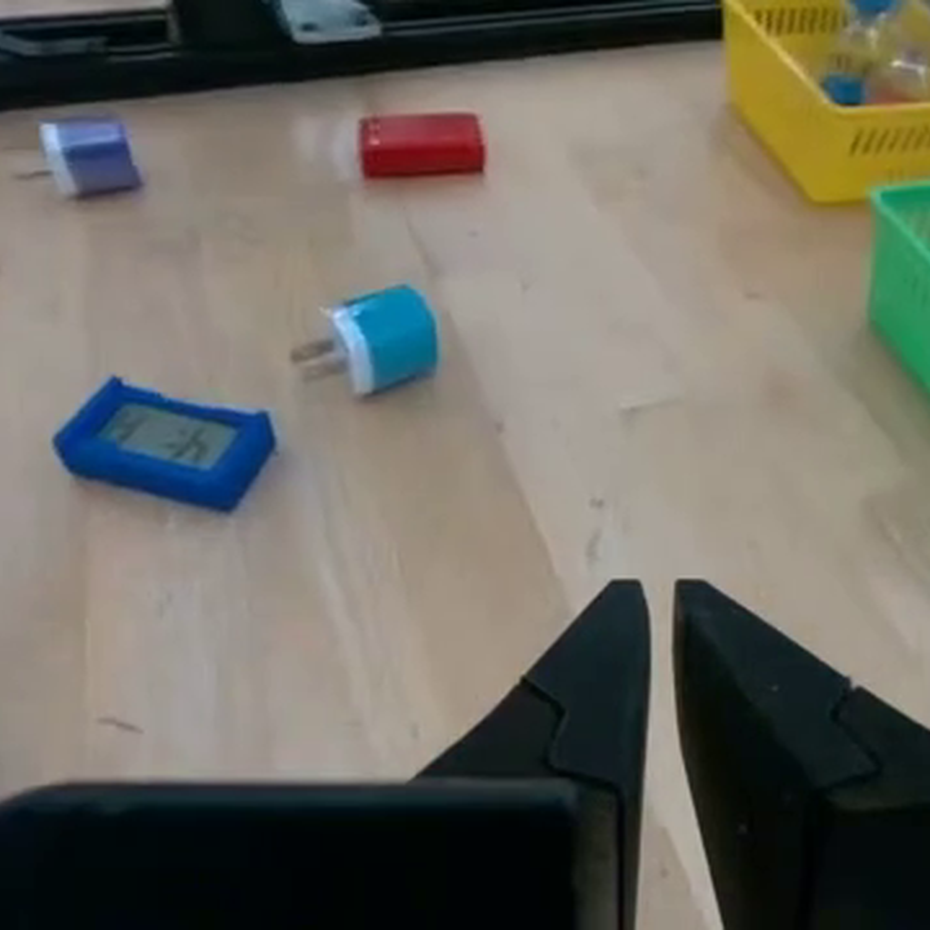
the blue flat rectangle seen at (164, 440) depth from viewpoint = 28.2 cm.
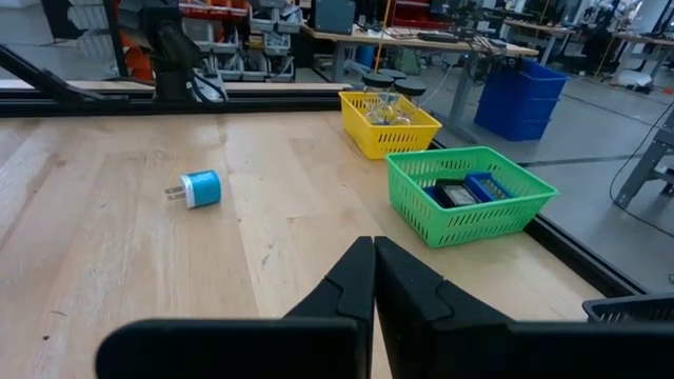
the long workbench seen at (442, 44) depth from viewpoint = 223.5 cm.
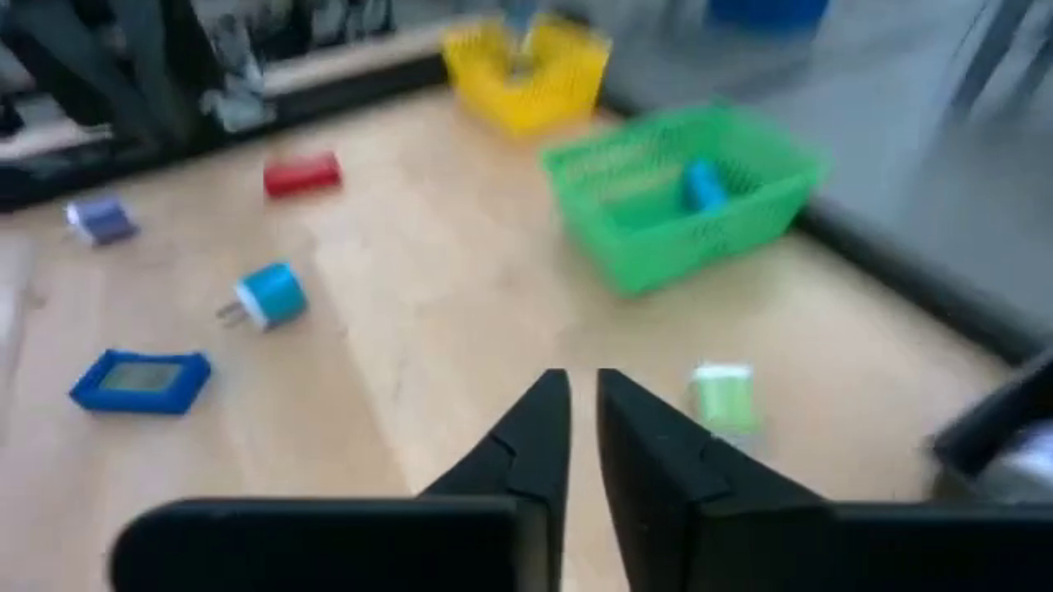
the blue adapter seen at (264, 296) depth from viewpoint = 32.6 cm.
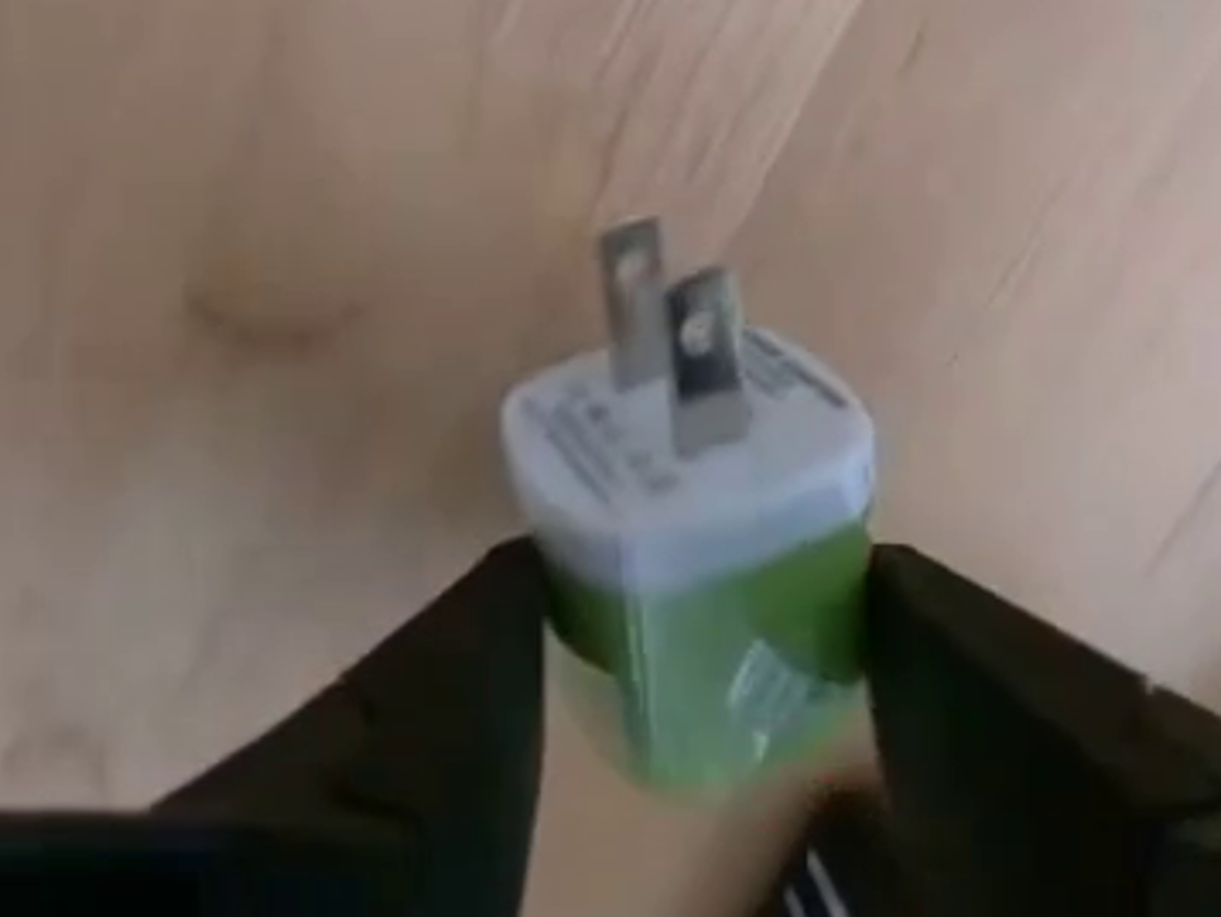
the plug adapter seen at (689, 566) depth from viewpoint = 8.8 cm.
